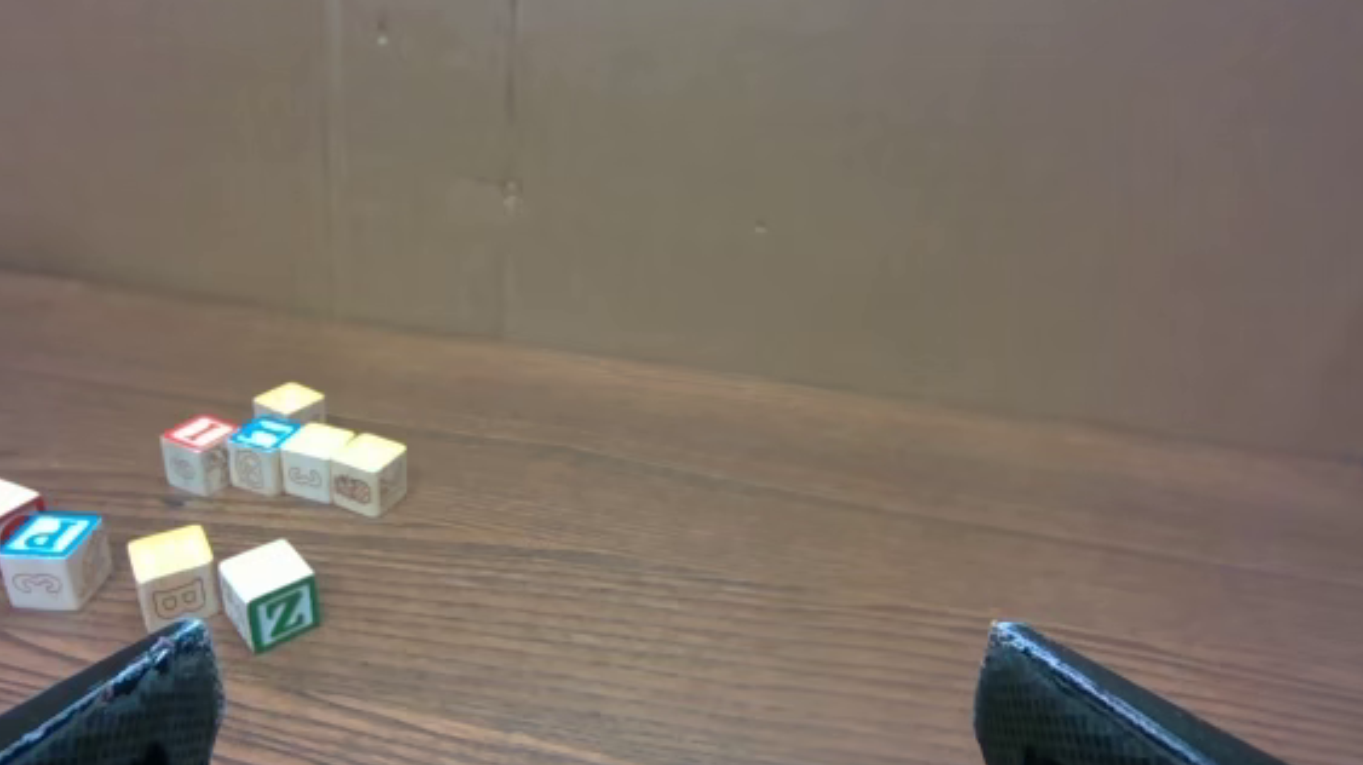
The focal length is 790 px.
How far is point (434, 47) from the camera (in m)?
0.567
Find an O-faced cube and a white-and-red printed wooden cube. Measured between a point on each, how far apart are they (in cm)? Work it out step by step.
O-faced cube: at (54, 553), depth ≈ 33.2 cm
White-and-red printed wooden cube: at (194, 451), depth ≈ 41.4 cm
Difference across the image ≈ 4.0 cm
Depth difference = 41.4 − 33.2 = 8.2 cm
Total distance = √(difference across the image² + depth difference²) = √(4.0² + 8.2²) = 9.1 cm
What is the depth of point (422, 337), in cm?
64.4
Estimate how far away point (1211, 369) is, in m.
0.564
